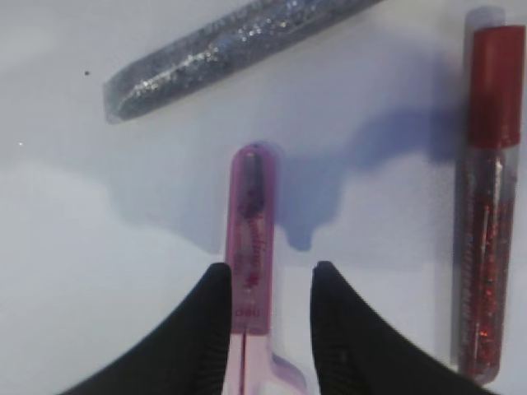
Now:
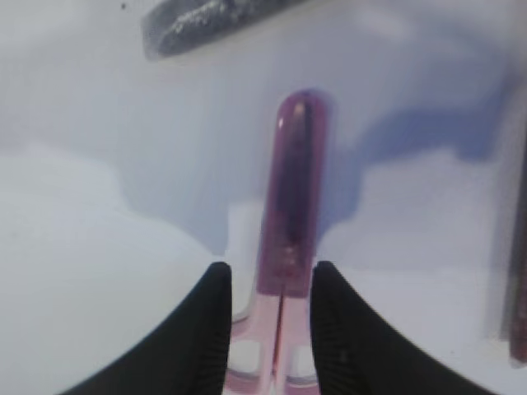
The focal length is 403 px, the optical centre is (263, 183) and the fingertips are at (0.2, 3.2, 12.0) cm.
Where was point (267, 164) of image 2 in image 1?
[225, 211]
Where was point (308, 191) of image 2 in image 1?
[262, 234]
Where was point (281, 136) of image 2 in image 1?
[235, 184]
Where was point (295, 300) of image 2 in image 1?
[256, 337]
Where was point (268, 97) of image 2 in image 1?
[221, 150]
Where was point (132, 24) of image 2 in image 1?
[96, 89]
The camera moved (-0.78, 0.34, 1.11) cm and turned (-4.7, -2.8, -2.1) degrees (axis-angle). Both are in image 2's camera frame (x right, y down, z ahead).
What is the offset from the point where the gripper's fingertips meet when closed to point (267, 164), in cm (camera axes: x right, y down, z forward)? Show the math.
Same point in image 1: (225, 211)
Lens distortion: small
Without the rotation = (225, 211) rotated by (4.7, 2.8, 2.1) degrees = (244, 177)
Disparity in x = 244 - 267 = -23 px
Pixels from centre = 244 - 263 = -19 px
Depth = (focal length * move right - pixels from centre * move ahead) / disparity = (403 * (-0.78) - (-19) * 1.11) / (-23) = (-314.34 - (-21.09)) / (-23) = -293.25 / (-23) = 12.8 cm
Right of the camera = (x - centre x) * depth / focal length = (267 - 263) * 12.8 / 403 = 0.1 cm
Down from the camera = (y - centre y) * depth / focal length = (164 - 183) * 12.8 / 403 = -0.6 cm
Offset = (right, down, depth) - fingertips = (0.1, -0.6, 12.8) - (0.2, 3.2, 12.0) = (-0.1, -3.8, 0.8) cm
If I closed now, would that point be between the fingertips? no
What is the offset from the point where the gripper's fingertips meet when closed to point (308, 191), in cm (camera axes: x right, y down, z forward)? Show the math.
Same point in image 1: (262, 234)
Lens distortion: small
Without the rotation = (262, 234) rotated by (4.7, 2.8, 2.1) degrees = (280, 201)
Disparity in x = 280 - 308 = -28 px
Pixels from centre = 280 - 263 = 17 px
Depth = (focal length * move right - pixels from centre * move ahead) / disparity = (403 * (-0.78) - 17 * 1.11) / (-28) = (-314.34 - 18.87) / (-28) = -333.21 / (-28) = 11.9 cm
Right of the camera = (x - centre x) * depth / focal length = (308 - 263) * 11.9 / 403 = 1.3 cm
Down from the camera = (y - centre y) * depth / focal length = (191 - 183) * 11.9 / 403 = 0.2 cm
Offset = (right, down, depth) - fingertips = (1.3, 0.2, 11.9) - (0.2, 3.2, 12.0) = (1.1, -3.0, -0.1) cm
If I closed now, would that point be between the fingertips? no
